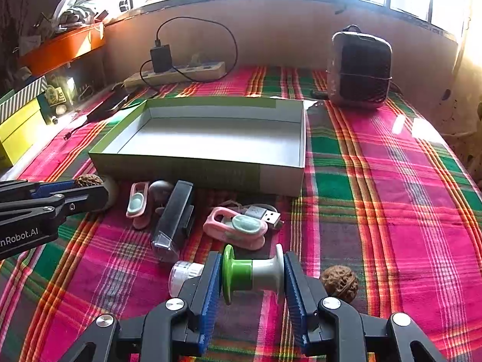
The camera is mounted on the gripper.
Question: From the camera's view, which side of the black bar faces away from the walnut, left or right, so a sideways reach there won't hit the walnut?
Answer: right

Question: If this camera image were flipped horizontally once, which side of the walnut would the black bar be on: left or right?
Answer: left

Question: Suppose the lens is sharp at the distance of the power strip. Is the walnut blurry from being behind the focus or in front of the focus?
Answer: in front of the focus

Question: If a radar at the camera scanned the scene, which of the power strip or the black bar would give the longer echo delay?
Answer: the power strip

